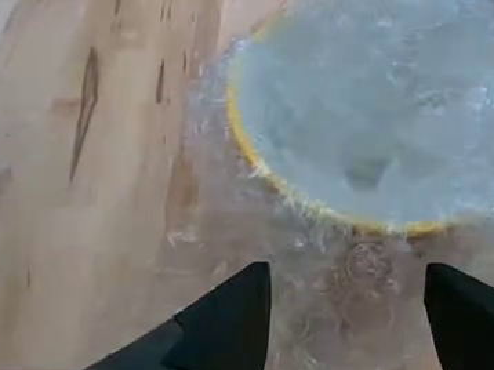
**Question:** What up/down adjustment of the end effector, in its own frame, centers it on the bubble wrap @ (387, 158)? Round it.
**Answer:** 3 cm up

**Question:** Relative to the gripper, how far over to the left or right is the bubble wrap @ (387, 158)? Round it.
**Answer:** 1 cm right

